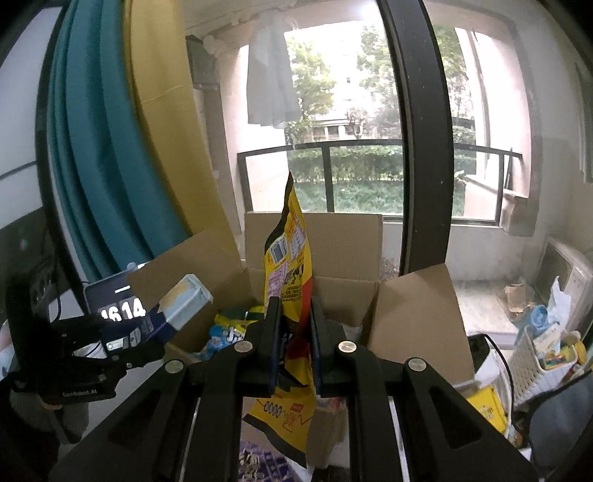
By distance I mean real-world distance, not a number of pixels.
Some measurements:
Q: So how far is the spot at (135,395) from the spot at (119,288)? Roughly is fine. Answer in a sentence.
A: Measured point to point, the spot at (135,395) and the spot at (119,288) are 0.49 m apart.
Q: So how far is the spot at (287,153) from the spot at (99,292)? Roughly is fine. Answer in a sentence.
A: Measured point to point, the spot at (287,153) and the spot at (99,292) are 1.63 m apart.
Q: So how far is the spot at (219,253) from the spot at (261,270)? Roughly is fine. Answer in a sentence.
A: Measured point to point, the spot at (219,253) and the spot at (261,270) are 0.09 m apart.
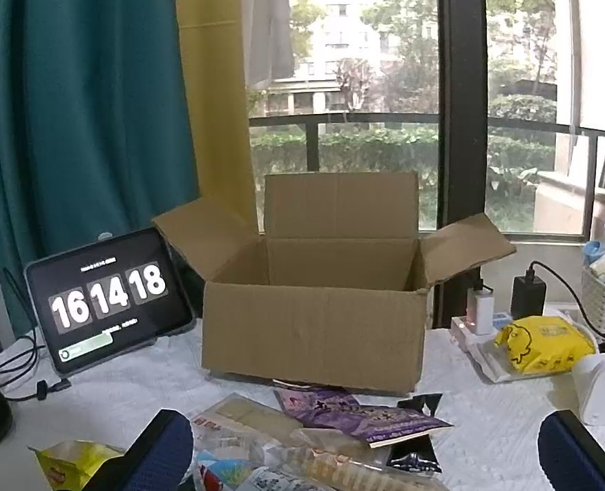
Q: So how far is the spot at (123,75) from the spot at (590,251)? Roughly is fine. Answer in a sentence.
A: Measured point to point, the spot at (123,75) and the spot at (590,251) are 0.75 m apart.
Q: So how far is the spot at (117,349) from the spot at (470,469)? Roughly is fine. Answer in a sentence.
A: Measured point to point, the spot at (117,349) and the spot at (470,469) are 0.51 m apart.
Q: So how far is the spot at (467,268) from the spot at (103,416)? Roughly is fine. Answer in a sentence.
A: Measured point to point, the spot at (467,268) and the spot at (103,416) are 0.47 m apart.
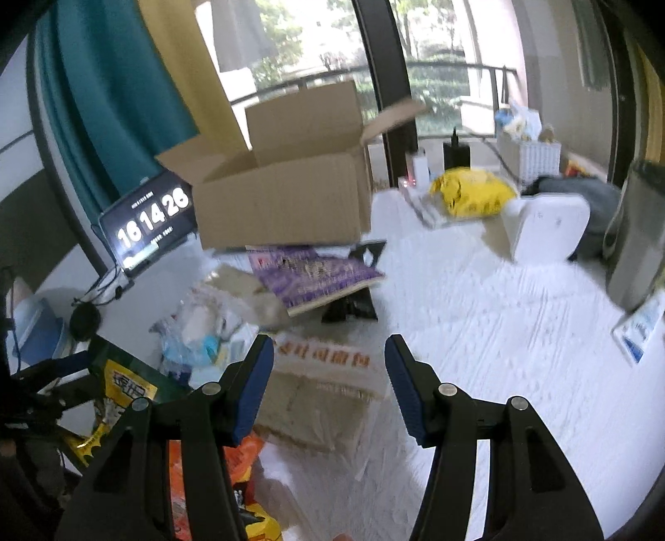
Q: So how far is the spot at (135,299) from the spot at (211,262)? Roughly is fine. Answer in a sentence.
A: Measured point to point, the spot at (135,299) and the spot at (211,262) are 0.17 m apart.
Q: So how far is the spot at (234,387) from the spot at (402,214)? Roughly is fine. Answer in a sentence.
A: Measured point to point, the spot at (234,387) and the spot at (402,214) are 0.38 m apart.
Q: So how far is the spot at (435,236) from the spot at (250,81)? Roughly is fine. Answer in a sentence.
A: Measured point to point, the spot at (435,236) and the spot at (250,81) are 1.95 m apart.
